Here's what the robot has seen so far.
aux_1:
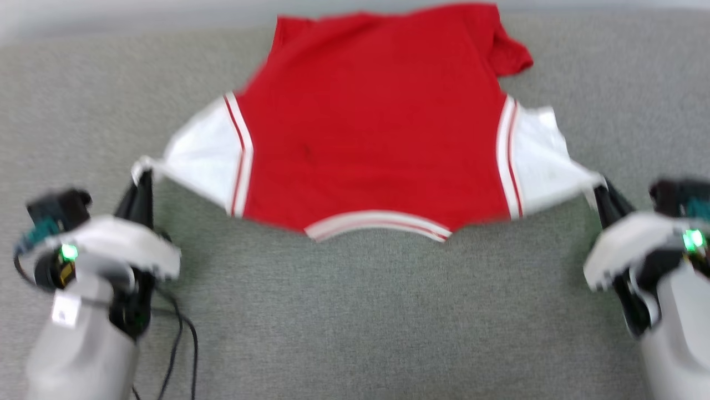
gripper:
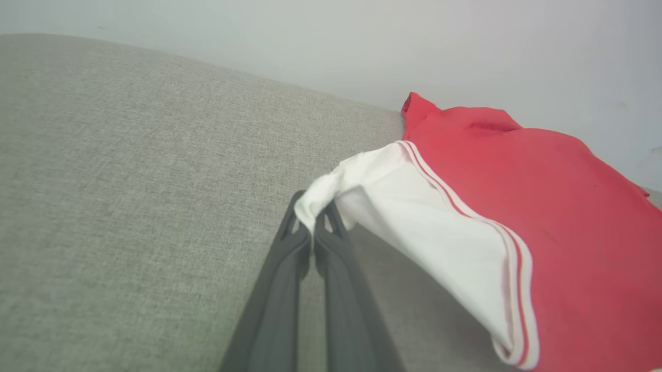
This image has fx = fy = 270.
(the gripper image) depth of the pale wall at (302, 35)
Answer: 39.3 centimeters
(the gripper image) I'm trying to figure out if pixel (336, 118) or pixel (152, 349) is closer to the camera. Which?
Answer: pixel (152, 349)
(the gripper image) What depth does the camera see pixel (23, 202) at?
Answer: 12.0 centimeters
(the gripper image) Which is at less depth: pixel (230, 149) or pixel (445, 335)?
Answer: pixel (445, 335)
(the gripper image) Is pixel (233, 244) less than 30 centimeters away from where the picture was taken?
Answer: yes
